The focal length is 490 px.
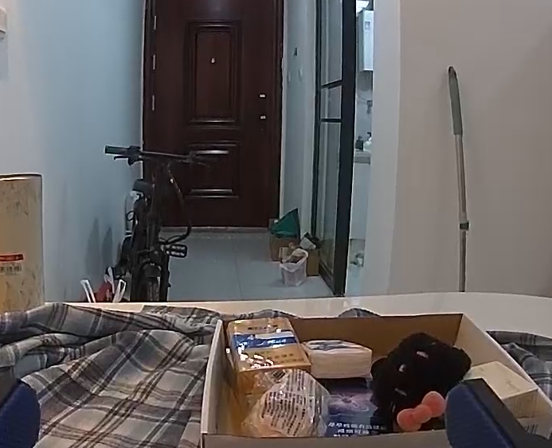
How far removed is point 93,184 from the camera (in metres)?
2.48

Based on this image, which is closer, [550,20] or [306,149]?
[550,20]

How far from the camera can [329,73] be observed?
2936mm

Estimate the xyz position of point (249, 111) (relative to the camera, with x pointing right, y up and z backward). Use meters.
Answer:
(-0.223, 0.982, -4.207)

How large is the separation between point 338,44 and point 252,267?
5.133 ft

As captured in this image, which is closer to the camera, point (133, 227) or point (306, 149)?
point (133, 227)

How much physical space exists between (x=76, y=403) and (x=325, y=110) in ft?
9.47

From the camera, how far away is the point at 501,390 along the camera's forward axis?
29.0 cm

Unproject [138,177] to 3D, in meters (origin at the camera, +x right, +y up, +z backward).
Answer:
(-1.071, 0.373, -3.733)

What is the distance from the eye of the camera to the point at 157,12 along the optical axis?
3.92 metres

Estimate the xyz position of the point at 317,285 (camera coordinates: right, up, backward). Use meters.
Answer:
(0.255, -0.373, -2.975)

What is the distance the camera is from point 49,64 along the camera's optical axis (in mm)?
1669

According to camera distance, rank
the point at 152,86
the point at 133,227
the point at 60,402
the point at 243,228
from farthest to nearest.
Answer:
the point at 243,228, the point at 152,86, the point at 133,227, the point at 60,402

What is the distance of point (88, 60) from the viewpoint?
2263mm

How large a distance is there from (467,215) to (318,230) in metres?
1.66

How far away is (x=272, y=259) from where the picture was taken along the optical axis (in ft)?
11.54

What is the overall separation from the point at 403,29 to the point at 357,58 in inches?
40.80

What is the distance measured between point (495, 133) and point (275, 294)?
1.60 meters

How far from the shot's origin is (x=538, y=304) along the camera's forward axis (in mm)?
619

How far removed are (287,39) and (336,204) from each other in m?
1.91

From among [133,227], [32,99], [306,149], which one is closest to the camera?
[32,99]

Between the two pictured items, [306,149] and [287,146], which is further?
[287,146]

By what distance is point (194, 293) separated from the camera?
109.22 inches
